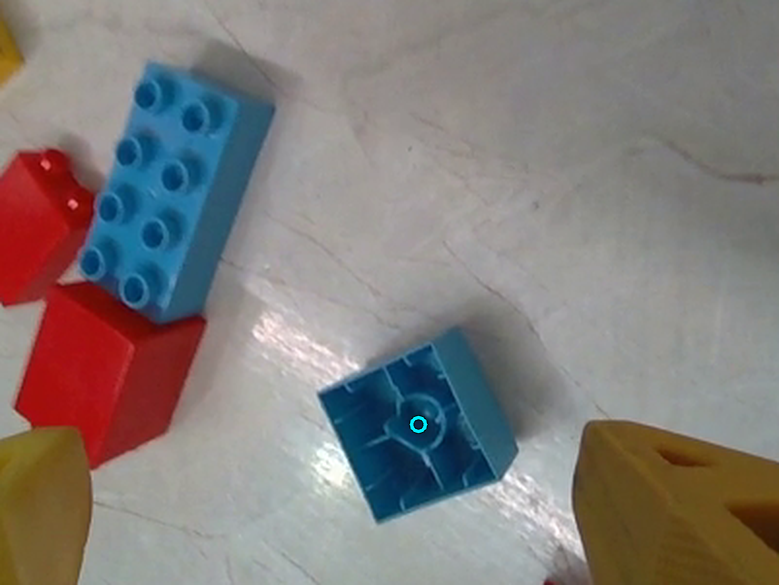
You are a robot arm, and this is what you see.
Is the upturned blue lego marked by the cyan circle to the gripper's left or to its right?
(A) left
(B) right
B

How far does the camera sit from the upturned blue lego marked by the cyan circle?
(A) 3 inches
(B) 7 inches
B

